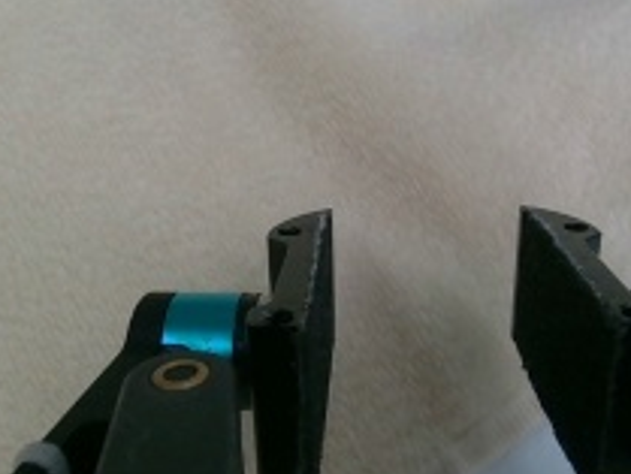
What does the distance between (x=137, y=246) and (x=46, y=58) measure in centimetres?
5.0

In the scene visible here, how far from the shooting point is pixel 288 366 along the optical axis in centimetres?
7.3

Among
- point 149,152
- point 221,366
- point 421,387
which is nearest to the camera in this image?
point 221,366

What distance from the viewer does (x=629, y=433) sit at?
0.234 feet

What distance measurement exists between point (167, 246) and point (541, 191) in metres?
0.075

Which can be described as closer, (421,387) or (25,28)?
(421,387)

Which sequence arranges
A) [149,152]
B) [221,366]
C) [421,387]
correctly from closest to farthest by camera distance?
[221,366] < [421,387] < [149,152]

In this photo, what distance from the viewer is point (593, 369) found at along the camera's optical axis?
74 millimetres

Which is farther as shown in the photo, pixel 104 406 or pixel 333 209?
pixel 333 209

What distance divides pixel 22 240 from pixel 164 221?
27mm

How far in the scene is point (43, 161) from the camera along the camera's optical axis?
0.451 feet

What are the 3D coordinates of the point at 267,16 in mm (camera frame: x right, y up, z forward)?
(-11, 49, 148)

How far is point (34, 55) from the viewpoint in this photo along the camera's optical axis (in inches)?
5.80

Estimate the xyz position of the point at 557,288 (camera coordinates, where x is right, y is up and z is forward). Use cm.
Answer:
(3.2, -0.7, 8.4)

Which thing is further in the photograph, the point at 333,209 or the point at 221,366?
the point at 333,209

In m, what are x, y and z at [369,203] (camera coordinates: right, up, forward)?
(0.011, 0.007, 0.130)

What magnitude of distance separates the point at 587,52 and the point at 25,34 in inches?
4.89

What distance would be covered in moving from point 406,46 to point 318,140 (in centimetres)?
3.0

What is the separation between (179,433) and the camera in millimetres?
62

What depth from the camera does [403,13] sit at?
0.146m

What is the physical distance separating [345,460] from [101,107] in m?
0.088

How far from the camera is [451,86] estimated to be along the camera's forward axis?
139 millimetres

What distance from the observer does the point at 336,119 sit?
13.7 cm
